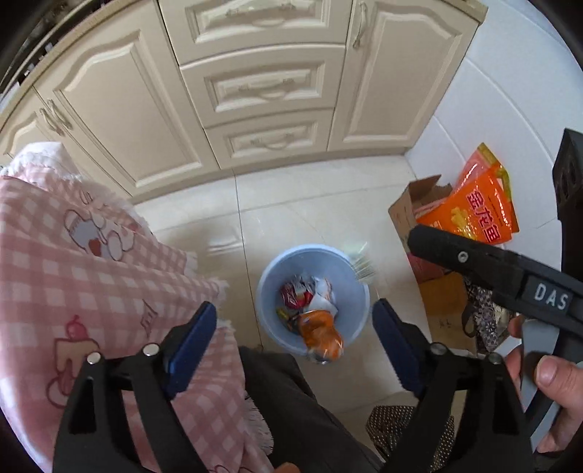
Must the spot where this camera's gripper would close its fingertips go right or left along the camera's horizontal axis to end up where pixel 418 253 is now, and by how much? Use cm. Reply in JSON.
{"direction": "right", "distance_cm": 7.1}

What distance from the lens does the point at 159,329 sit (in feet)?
0.479

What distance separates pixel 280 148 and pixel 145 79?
20.37 inches

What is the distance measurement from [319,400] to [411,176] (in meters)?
0.991

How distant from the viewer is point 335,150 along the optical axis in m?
0.819

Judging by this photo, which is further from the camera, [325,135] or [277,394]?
[325,135]

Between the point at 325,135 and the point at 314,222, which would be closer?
the point at 325,135

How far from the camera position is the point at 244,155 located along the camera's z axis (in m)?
0.742

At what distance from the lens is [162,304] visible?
0.537 feet

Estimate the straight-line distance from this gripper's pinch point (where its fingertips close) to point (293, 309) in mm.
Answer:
566

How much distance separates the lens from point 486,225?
0.479 metres

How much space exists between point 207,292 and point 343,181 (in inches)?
29.49

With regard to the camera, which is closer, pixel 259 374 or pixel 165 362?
pixel 165 362

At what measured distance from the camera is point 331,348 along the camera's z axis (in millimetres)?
444

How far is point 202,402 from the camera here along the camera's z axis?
117mm

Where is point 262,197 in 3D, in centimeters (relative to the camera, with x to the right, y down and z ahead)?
(-11.8, -17.8, 84.6)

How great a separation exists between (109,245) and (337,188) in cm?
80.8

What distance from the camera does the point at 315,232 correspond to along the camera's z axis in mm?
805

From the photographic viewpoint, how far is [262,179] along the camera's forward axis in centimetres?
87.0

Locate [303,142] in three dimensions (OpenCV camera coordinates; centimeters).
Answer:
(3.5, -35.8, 74.2)

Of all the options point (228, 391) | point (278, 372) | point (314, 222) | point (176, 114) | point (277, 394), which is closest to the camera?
point (228, 391)

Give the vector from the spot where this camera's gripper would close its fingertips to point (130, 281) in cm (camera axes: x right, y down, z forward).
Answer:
(-13.0, -0.5, 1.2)

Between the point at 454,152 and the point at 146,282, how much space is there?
915mm

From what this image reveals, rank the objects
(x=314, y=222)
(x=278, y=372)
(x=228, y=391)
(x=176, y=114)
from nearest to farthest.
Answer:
(x=228, y=391) < (x=278, y=372) < (x=176, y=114) < (x=314, y=222)

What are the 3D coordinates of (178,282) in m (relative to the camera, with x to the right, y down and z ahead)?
(-0.124, 0.042, 0.218)

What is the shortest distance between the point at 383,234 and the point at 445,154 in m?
0.410

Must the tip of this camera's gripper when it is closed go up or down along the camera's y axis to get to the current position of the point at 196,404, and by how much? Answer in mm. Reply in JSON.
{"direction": "down", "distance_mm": 73}
